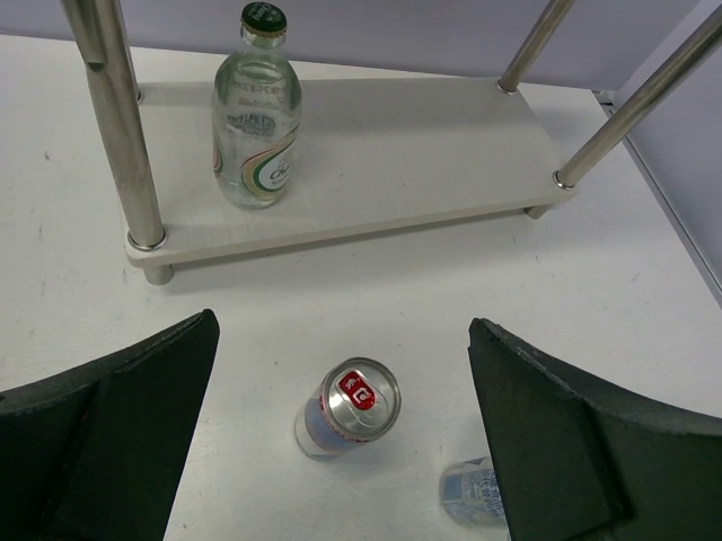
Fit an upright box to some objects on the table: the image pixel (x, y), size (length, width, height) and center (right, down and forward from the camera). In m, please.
1. silver soda can: [359, 400], [0.054, 0.049, 0.133], [-0.019, 0.111, 0.329] m

